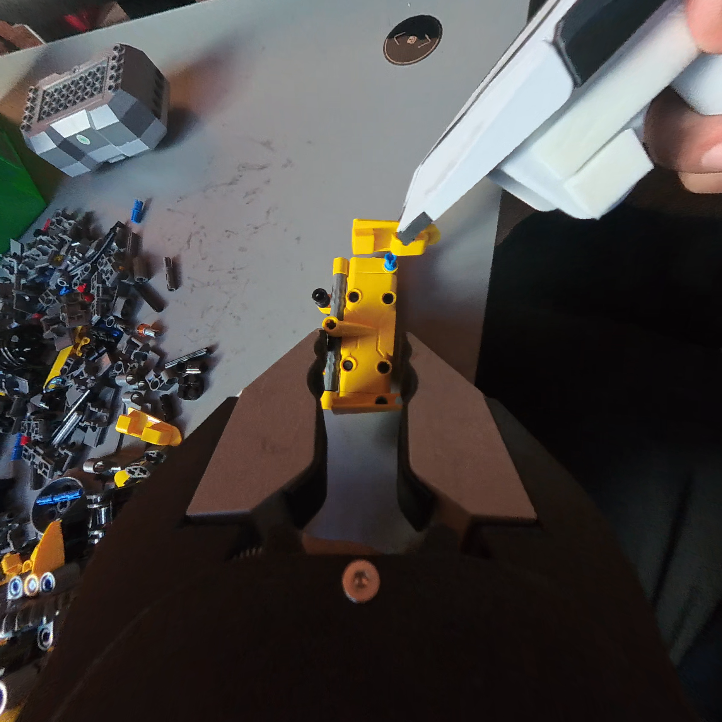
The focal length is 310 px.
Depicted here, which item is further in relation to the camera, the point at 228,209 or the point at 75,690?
the point at 228,209

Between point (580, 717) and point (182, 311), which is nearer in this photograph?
point (580, 717)

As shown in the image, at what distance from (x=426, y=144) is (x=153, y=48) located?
27.0 centimetres

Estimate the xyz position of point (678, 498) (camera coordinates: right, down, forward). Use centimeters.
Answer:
(17.4, 7.6, 16.8)

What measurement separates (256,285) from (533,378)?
8.30 inches

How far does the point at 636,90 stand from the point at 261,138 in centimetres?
20.2

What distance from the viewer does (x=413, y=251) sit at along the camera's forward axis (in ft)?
0.437

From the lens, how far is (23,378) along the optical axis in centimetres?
21.3

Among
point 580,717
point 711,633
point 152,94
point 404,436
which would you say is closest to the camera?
point 580,717

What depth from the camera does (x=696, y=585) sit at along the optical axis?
0.156m

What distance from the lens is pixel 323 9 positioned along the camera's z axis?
0.217 m

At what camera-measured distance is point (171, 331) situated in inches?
7.90

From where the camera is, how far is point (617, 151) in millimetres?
98

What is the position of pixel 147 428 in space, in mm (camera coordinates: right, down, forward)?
(-122, 39, 179)

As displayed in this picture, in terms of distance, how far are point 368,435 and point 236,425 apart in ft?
0.261

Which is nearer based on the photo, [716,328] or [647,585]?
[647,585]

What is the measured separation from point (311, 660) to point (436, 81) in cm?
24.8

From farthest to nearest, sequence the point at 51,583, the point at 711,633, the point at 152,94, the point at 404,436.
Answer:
1. the point at 152,94
2. the point at 711,633
3. the point at 51,583
4. the point at 404,436

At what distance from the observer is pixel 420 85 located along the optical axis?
0.597 ft

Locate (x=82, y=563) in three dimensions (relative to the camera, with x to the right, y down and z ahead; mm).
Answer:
(-104, 76, 117)

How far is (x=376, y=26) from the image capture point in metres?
0.200

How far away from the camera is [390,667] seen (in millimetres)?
41

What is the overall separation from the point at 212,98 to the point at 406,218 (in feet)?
0.715
